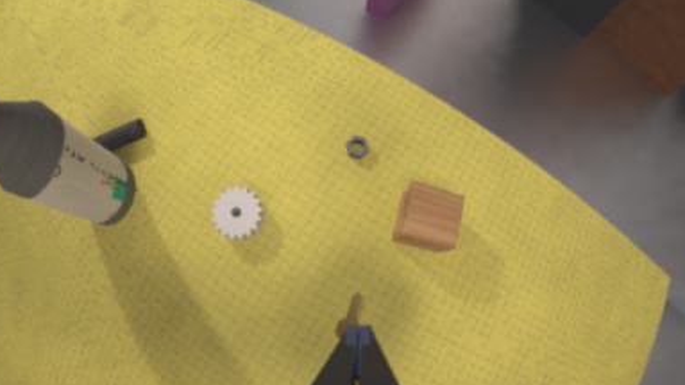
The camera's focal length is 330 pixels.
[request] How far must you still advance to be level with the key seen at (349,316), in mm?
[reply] Looks like 58 millimetres.
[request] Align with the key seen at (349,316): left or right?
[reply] left
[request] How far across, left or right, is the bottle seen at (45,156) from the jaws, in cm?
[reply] Roughly 17.6 centimetres left for the bottle seen at (45,156).
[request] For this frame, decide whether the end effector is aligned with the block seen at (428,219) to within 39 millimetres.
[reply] No
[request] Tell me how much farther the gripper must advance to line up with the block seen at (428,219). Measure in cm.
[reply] Something like 6.8 centimetres.
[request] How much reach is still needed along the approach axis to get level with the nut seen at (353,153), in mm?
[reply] Around 115 millimetres forward.
